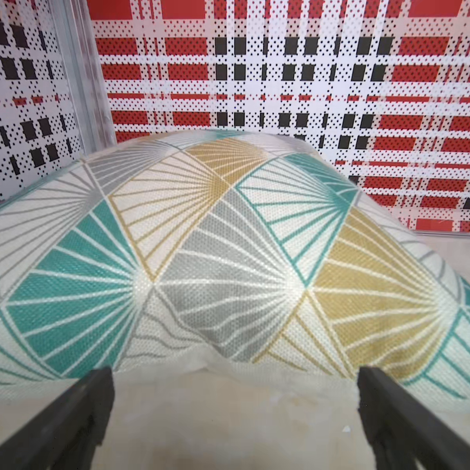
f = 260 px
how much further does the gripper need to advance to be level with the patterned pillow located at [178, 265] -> roughly 54 millimeters
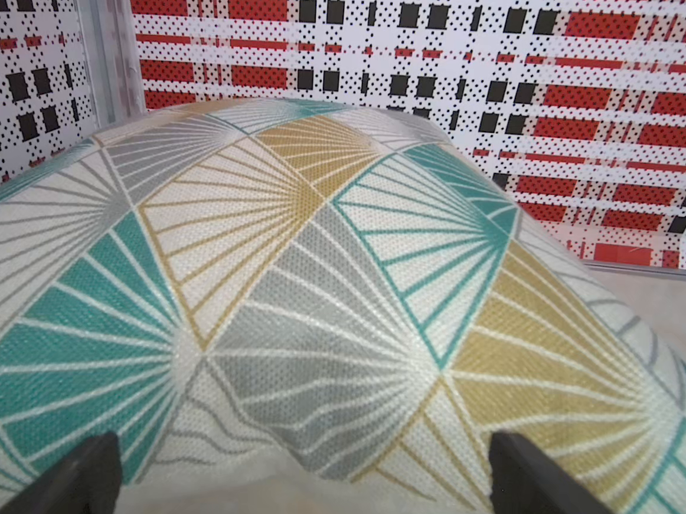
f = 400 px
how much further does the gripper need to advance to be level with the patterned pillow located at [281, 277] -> roughly 58 millimeters
